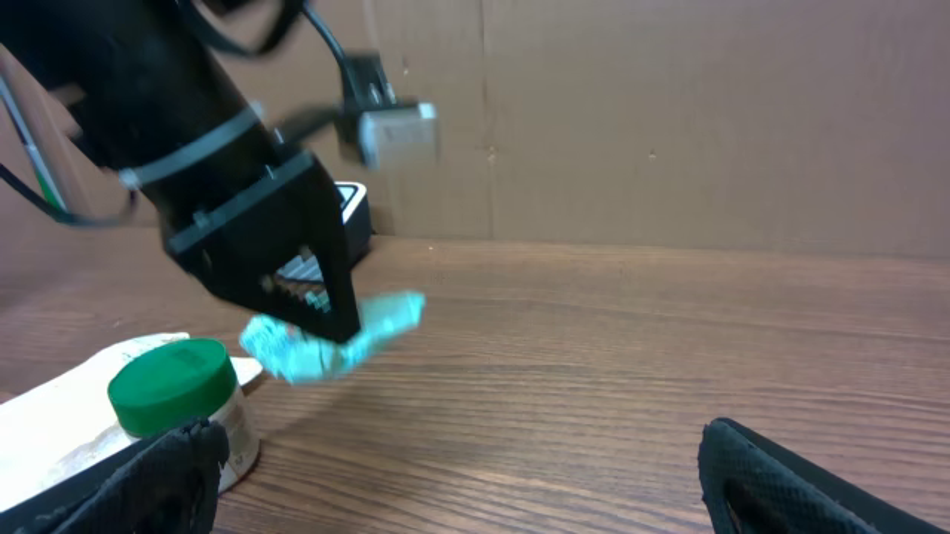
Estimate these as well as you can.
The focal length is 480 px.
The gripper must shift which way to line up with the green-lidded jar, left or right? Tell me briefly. Left, I think.
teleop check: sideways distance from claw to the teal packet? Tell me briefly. About 9.6 cm left.
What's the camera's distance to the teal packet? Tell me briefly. About 26.5 cm from the camera.
